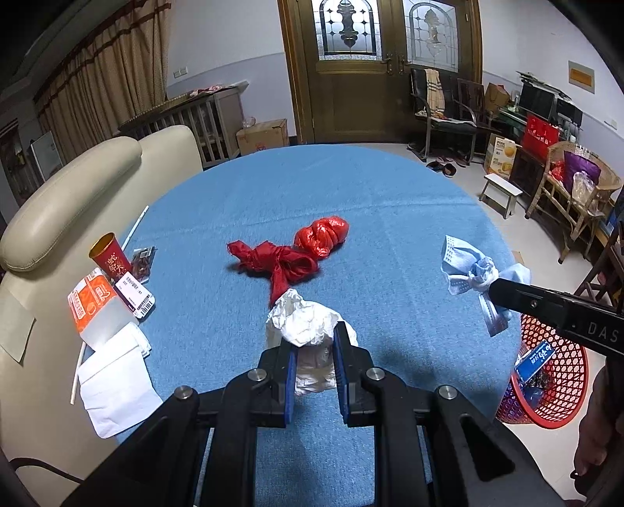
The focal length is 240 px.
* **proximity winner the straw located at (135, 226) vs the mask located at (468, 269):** the mask
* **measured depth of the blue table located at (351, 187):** 19 inches
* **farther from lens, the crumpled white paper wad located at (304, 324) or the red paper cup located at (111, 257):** the red paper cup
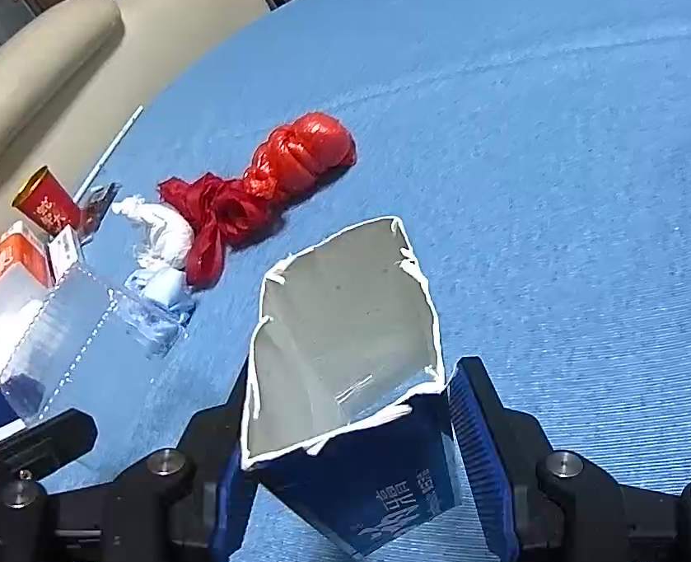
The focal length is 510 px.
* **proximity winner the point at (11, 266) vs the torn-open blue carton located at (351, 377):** the torn-open blue carton located at (351, 377)
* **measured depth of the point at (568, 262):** 9 inches
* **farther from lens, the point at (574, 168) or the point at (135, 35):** the point at (135, 35)
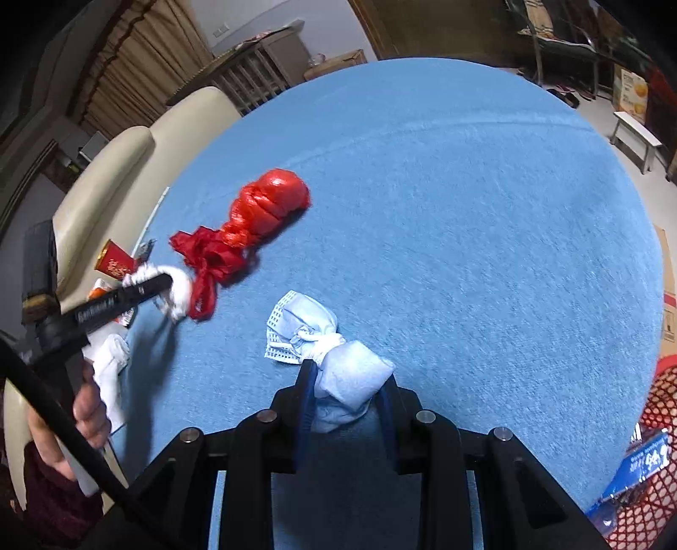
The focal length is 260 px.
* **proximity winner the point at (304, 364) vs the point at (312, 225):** the point at (304, 364)
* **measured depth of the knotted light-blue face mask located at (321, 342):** 5 inches
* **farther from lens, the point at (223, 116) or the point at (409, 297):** the point at (223, 116)
